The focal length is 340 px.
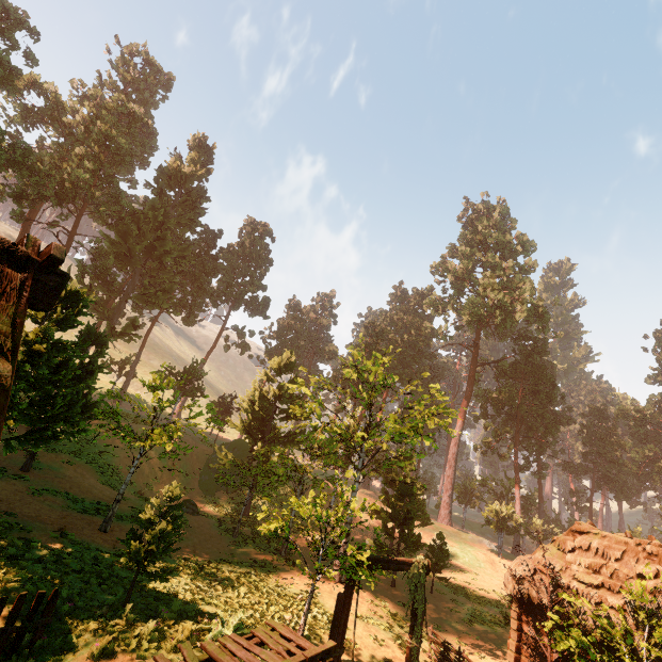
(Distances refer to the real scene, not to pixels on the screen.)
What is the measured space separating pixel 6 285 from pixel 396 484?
1319 inches

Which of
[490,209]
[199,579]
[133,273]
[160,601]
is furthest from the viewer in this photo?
[490,209]

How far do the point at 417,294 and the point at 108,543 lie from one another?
2225 inches

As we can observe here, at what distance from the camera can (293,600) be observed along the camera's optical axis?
591 inches

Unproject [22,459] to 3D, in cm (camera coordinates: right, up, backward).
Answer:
(-1842, -768, -2063)

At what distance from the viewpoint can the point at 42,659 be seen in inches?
321

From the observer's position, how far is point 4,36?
27234mm

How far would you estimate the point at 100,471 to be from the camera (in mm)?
23736

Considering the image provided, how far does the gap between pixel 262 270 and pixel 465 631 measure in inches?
1623

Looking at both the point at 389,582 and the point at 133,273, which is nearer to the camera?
the point at 389,582

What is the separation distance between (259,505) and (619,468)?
5187cm

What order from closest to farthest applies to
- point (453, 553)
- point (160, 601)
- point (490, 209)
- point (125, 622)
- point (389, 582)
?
point (125, 622), point (160, 601), point (389, 582), point (453, 553), point (490, 209)

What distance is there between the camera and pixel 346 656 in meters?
12.2

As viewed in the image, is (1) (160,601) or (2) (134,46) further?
(2) (134,46)

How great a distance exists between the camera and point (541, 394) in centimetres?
4616

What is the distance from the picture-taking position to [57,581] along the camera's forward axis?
34.5 ft

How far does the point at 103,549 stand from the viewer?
545 inches

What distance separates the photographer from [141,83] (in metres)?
43.2

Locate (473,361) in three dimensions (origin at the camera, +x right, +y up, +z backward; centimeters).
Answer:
(2249, -476, -5346)

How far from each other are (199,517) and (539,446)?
44.9 metres

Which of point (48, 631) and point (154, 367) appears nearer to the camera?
point (48, 631)

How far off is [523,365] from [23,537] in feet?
179

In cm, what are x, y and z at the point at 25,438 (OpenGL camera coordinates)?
(-1021, -358, -1151)
